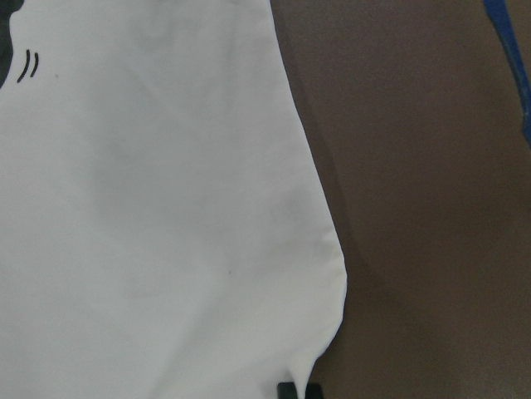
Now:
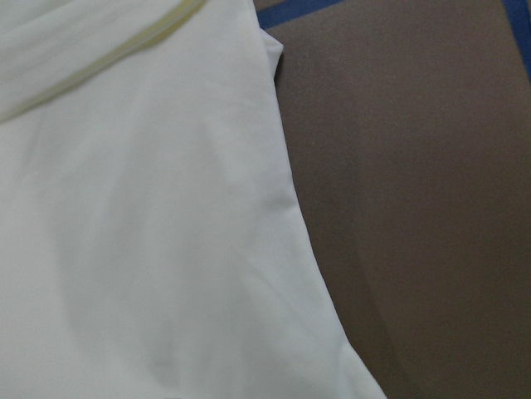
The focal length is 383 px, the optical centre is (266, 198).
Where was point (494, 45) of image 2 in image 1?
out of view
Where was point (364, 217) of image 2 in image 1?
out of view
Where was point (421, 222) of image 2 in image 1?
out of view
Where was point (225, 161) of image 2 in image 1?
out of view
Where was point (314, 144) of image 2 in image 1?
out of view
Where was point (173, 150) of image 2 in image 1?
out of view
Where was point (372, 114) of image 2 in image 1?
out of view
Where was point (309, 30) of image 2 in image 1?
out of view
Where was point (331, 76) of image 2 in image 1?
out of view
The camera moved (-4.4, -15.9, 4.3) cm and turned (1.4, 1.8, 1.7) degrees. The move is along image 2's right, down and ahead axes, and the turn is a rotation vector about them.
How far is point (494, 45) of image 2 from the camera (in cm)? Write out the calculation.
Same point in image 1: out of view, so can't triangulate
Estimated depth ~ 17.1 cm
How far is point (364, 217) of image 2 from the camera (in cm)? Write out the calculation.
Same point in image 1: out of view, so can't triangulate
Estimated depth ~ 17.6 cm
